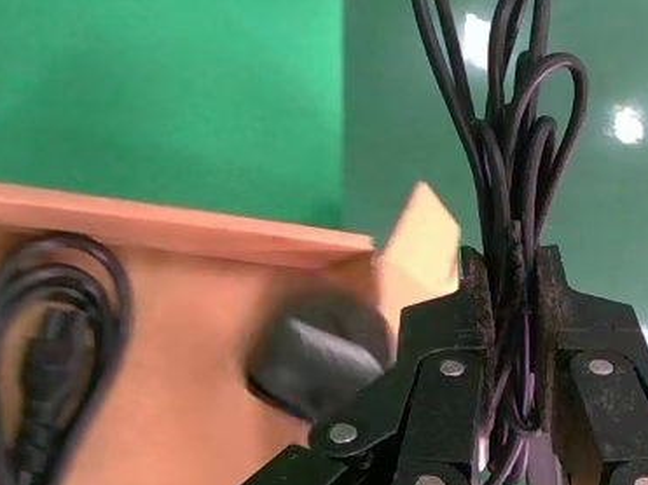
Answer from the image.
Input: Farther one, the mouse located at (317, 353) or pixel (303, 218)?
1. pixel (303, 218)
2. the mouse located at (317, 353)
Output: 1
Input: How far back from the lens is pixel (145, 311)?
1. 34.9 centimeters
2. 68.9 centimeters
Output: 1
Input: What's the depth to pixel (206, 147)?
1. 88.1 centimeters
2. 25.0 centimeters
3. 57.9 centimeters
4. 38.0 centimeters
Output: 4
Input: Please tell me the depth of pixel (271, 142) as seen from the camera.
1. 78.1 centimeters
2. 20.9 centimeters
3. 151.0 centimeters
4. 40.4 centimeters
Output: 4
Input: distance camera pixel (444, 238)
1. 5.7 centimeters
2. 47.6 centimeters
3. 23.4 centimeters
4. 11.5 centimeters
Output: 2
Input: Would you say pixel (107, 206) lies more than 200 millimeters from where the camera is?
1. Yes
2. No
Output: 1
